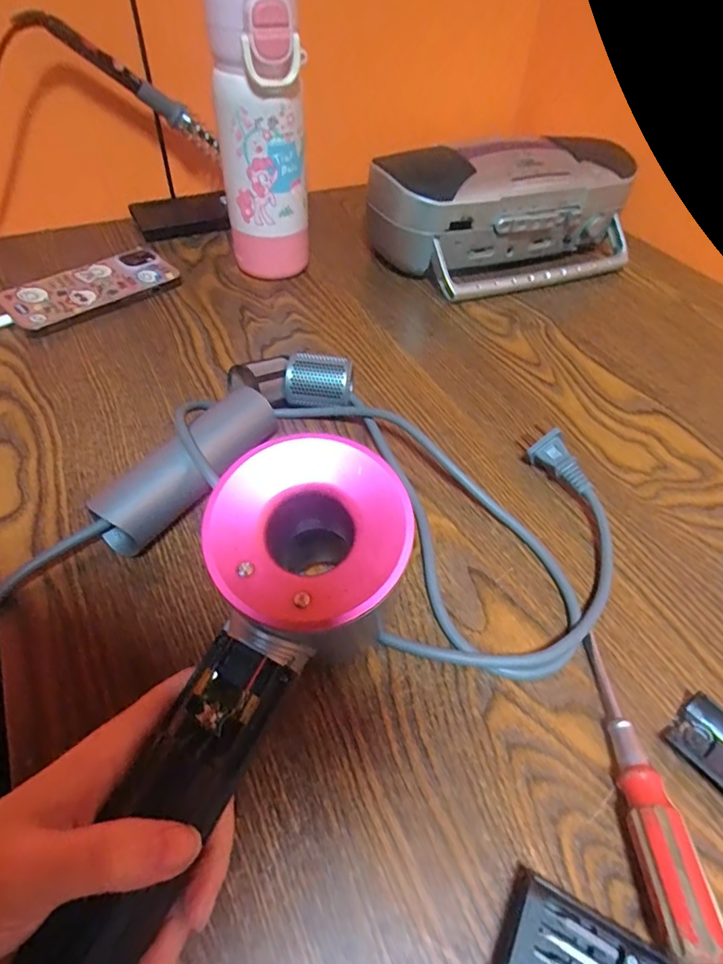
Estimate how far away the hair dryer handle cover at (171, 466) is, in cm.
31.7
